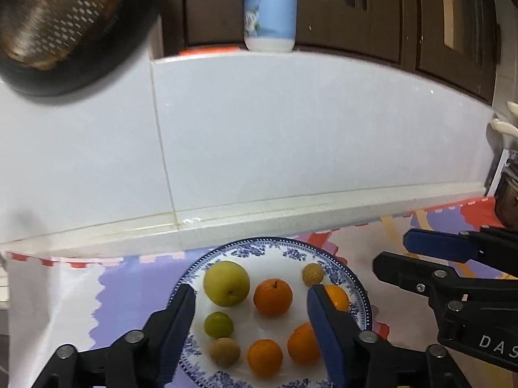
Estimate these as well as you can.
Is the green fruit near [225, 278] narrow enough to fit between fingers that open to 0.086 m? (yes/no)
yes

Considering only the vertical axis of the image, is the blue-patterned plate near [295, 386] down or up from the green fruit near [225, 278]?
down

